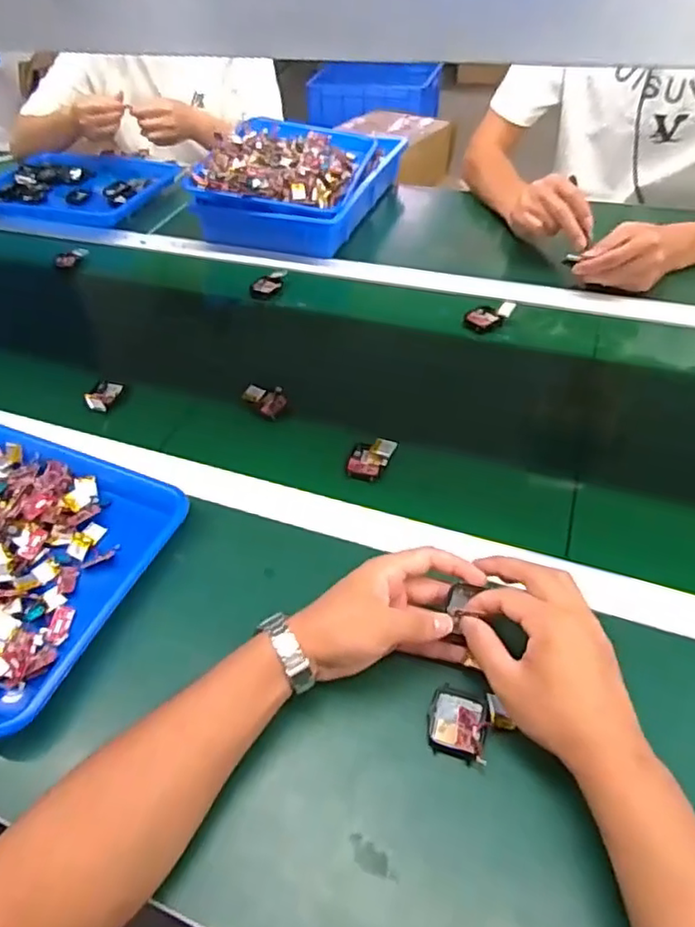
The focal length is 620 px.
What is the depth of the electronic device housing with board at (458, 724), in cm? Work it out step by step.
Edges: (458, 689), (459, 759)
Physical span ≈ 4.9 cm
Span in pixels = √((459 − 458)² + (759 − 689)²) = 70 px
Depth = focal length × physical span ÷ span in pixels = 620 × 4.9 ÷ 70 = 43.4 cm
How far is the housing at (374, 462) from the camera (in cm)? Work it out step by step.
Edges: (347, 456), (392, 456)
Physical span ≈ 4.5 cm
Span in pixels = 392 − 347 = 45 px
Depth = focal length × physical span ÷ span in pixels = 620 × 4.5 ÷ 45 = 62.0 cm
